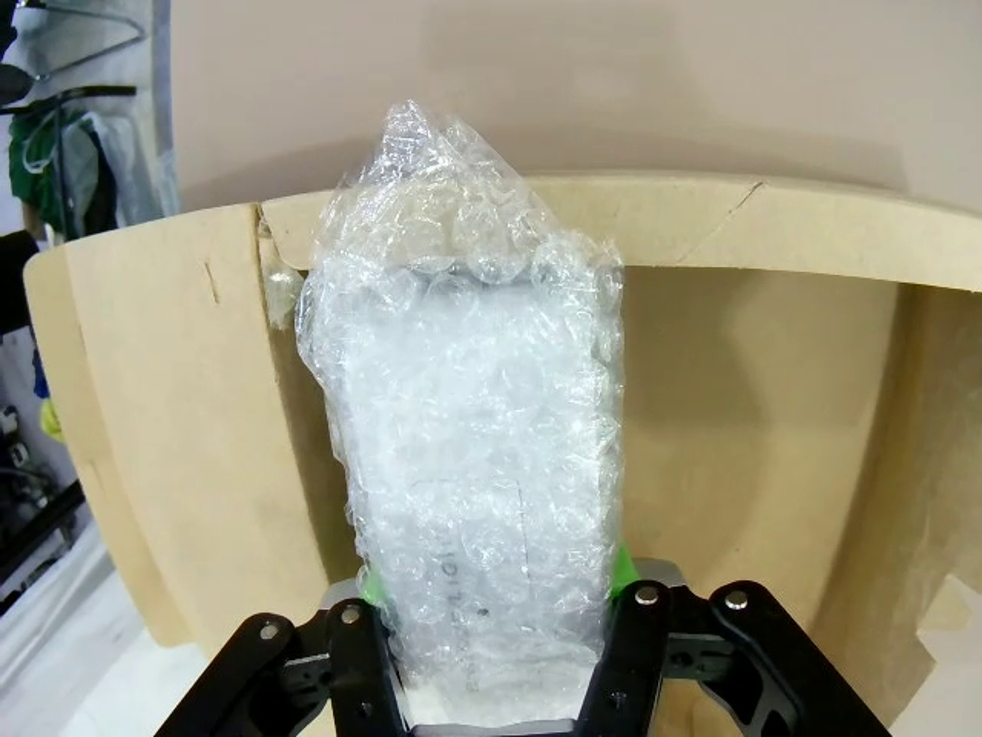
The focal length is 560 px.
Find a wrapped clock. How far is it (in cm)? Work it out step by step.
Location: (470, 446)
Endpoints: (328, 418), (620, 406)
Size in pixels = sqrt((620 - 328)^2 + (418 - 406)^2) = 292 px
Real size: about 5.1 cm
Distance = focal length * real size / size in pixels = 560 * 5.1 / 292 = 9.8 cm
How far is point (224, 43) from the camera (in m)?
0.169
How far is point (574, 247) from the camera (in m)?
0.085
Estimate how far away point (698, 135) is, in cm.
15.9
